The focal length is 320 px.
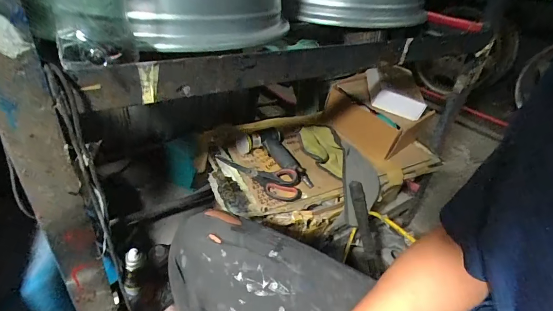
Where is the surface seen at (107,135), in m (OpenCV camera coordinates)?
(-0.601, -0.070, 1.127)

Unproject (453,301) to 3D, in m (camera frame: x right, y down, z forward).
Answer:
(0.194, 0.160, 0.347)

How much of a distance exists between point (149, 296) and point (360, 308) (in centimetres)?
49.9

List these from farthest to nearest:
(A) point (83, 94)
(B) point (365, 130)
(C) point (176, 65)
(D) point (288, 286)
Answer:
(B) point (365, 130) → (D) point (288, 286) → (C) point (176, 65) → (A) point (83, 94)

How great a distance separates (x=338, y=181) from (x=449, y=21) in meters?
0.567

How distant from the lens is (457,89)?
0.867 m

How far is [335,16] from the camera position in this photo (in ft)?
2.303

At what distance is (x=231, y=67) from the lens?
0.396m

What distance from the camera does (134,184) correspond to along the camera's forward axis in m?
1.236

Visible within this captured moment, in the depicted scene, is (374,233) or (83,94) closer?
(83,94)

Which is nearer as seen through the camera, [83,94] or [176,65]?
[83,94]

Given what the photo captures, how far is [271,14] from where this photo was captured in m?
0.519

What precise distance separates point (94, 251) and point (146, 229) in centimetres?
63.4

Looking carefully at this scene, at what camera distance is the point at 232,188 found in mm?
665

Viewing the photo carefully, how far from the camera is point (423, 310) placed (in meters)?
0.340

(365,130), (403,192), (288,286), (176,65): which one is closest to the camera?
(176,65)

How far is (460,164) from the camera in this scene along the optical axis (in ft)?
6.105

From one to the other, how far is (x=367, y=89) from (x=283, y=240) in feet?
1.939

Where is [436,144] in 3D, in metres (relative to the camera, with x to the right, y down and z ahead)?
(0.495, -0.035, 0.980)

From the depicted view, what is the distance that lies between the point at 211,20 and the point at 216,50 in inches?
1.64

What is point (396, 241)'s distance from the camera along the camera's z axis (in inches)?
38.32

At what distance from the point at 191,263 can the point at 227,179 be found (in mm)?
300
